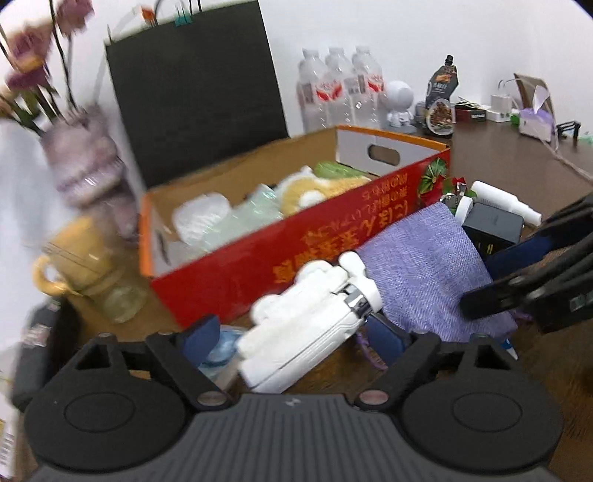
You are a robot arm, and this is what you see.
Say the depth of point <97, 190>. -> 33.9 centimeters.
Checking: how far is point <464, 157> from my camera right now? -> 41.0 centimeters.
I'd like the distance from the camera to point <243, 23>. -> 31.5 centimeters.
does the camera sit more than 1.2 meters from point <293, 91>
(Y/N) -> N.
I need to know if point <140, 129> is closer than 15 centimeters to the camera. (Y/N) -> N.
